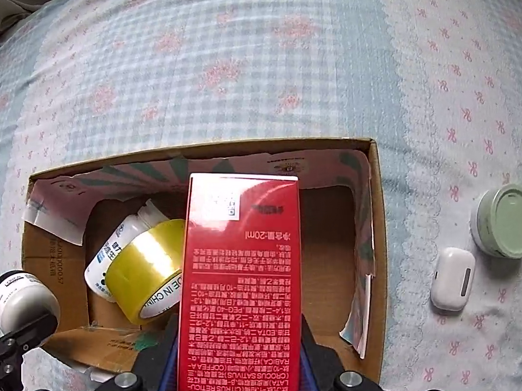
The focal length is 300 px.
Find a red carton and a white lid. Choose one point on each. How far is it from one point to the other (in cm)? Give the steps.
Red carton: pixel (241, 291), depth ≈ 9.4 cm
White lid: pixel (150, 213), depth ≈ 23.5 cm
Gap in the image plane ≈ 8.1 cm
Depth gap = 23.5 - 9.4 = 14.1 cm
Distance = √(gap in the image plane² + depth gap²) = √(8.1² + 14.1²) = 16.3 cm
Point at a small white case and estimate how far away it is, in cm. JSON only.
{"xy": [464, 267], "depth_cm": 19.1}
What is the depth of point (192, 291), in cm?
9.4
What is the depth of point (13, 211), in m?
0.35
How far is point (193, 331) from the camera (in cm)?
9.0
